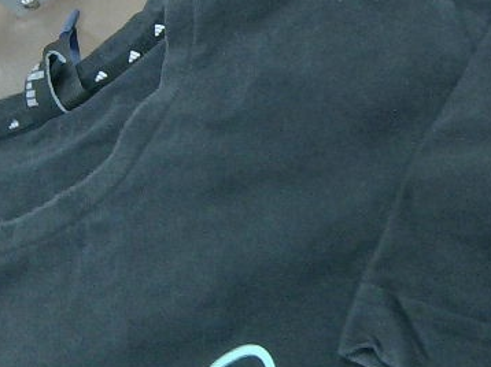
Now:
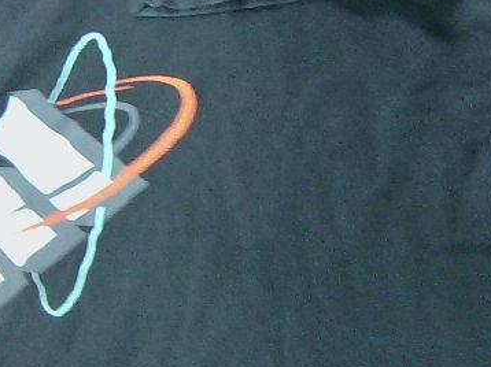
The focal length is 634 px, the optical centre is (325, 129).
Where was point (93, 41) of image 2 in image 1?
[256, 362]
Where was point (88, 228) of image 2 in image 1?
out of view
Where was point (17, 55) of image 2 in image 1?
[121, 324]
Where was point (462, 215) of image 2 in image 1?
out of view
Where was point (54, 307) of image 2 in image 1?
out of view
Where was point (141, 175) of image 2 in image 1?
out of view
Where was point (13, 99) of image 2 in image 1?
out of view
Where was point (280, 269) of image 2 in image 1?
out of view
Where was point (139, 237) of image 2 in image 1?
out of view
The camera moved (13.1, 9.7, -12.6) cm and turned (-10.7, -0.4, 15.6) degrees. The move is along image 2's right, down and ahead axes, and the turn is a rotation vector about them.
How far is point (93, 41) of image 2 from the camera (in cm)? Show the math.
In image 1: (256, 362)
Lens distortion: small
Corrected for the turn = (256, 362) rotated by (10.7, 0.4, -15.6) degrees = (310, 245)
Disparity in x = 310 - 93 = 217 px
Pixels from centre = 310 - 325 = -15 px
Depth = (focal length · move right - pixels from centre · move ahead) / disparity = (634 · 13.1 - (-15) · (-12.6)) / 217 = (8305.4 - 189) / 217 = 8116.4 / 217 = 37.4 cm
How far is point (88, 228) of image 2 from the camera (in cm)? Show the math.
In image 1: out of view, so can't triangulate
Depth by eye ≈ 35.9 cm
